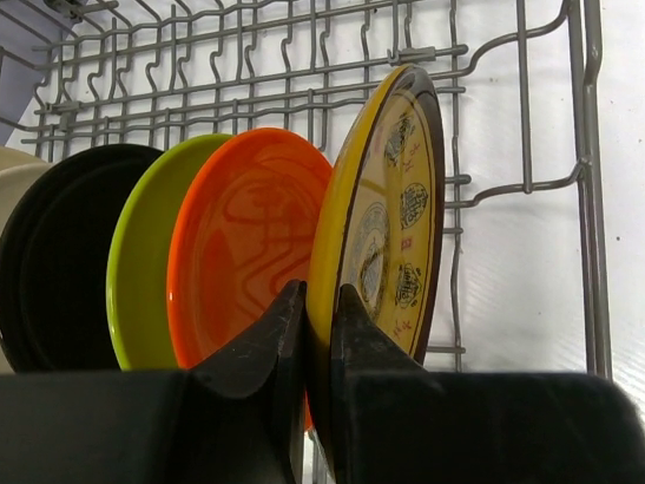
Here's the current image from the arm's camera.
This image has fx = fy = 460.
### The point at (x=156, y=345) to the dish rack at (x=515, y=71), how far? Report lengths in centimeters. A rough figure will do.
26 centimeters

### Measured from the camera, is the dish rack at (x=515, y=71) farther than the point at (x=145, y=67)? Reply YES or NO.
NO

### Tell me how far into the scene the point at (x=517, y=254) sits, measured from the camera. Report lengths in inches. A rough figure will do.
10 inches

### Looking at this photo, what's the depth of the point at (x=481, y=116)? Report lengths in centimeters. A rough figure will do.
28 centimeters

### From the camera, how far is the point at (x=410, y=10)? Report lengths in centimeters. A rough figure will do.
31 centimeters

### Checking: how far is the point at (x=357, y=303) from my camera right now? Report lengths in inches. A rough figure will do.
5 inches

